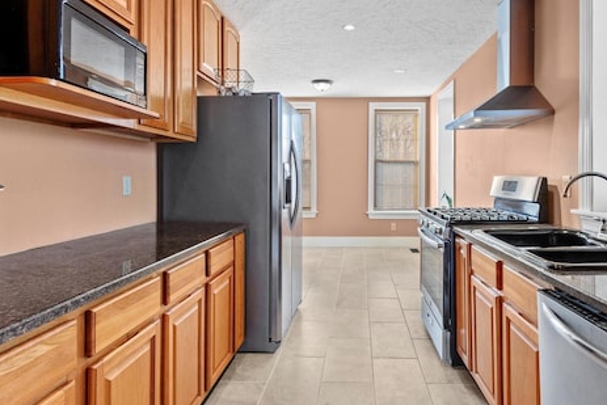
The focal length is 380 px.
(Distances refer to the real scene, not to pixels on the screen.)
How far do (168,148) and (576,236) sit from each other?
263 cm

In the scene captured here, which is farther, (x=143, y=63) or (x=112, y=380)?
(x=143, y=63)

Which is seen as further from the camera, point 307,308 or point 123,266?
point 307,308

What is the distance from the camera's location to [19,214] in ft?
5.68

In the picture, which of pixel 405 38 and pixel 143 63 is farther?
pixel 405 38

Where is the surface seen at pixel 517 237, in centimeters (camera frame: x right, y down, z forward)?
(120, 20, 203)

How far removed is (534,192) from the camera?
94.2 inches

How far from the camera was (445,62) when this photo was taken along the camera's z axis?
13.6 ft

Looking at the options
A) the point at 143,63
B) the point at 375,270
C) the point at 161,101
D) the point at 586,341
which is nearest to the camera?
the point at 586,341

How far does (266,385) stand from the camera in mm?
2387

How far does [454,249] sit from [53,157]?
2.23m

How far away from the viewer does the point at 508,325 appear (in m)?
1.63

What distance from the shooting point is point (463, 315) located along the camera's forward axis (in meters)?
2.27

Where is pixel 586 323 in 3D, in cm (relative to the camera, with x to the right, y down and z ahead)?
(78, 33, 99)

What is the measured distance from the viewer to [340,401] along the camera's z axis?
2172 millimetres

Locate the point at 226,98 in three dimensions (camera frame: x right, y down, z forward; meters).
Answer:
(-0.53, -0.74, 2.73)

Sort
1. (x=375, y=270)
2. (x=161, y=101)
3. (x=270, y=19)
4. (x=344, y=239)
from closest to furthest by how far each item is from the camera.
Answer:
(x=161, y=101)
(x=270, y=19)
(x=375, y=270)
(x=344, y=239)

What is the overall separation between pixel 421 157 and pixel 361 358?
429 centimetres

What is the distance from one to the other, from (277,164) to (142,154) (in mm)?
882

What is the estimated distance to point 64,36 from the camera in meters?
1.29

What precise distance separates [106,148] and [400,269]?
371 cm

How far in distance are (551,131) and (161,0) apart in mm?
2528

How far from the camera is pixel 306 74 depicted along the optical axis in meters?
4.84
